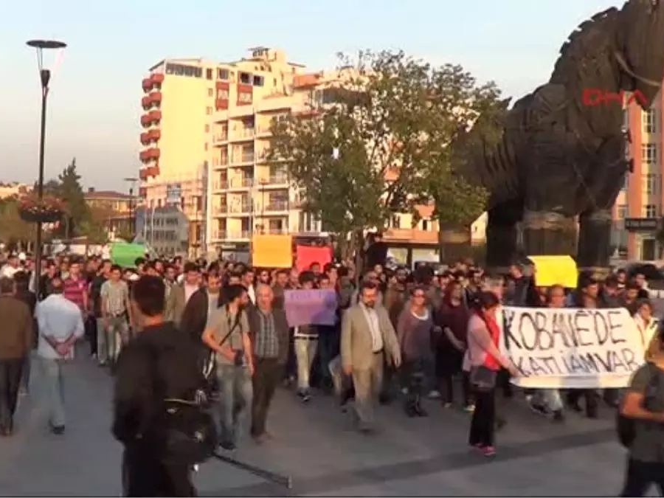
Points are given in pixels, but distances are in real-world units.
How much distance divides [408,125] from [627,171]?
5139 mm

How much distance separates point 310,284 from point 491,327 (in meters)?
4.40

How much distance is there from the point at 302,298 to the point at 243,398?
4.08 m

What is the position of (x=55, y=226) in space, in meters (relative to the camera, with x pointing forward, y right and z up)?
(55.51, -13.21, 1.06)

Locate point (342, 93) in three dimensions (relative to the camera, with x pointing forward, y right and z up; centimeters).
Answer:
(2670, 25, 358)

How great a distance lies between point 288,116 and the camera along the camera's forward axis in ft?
95.4

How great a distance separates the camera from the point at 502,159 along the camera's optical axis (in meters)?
26.3

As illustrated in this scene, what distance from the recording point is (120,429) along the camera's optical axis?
6198mm

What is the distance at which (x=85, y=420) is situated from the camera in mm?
13184

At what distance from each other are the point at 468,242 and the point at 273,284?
13694mm

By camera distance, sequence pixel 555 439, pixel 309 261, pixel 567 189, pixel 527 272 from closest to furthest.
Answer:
pixel 555 439 < pixel 527 272 < pixel 567 189 < pixel 309 261

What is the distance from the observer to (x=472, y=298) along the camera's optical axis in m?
15.1

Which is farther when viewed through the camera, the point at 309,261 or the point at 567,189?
the point at 309,261

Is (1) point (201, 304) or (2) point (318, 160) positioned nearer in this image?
(1) point (201, 304)

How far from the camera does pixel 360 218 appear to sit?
2605 cm

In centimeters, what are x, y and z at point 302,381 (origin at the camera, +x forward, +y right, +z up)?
(1555, -40, -177)

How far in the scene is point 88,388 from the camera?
16058 millimetres

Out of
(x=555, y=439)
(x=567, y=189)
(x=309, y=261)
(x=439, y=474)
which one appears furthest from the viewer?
(x=309, y=261)

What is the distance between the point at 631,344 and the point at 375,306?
3.27 meters

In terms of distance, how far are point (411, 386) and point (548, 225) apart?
9942 mm

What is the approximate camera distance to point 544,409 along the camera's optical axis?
14.1 meters

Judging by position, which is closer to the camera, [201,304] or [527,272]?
[201,304]

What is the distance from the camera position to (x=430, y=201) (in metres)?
28.1
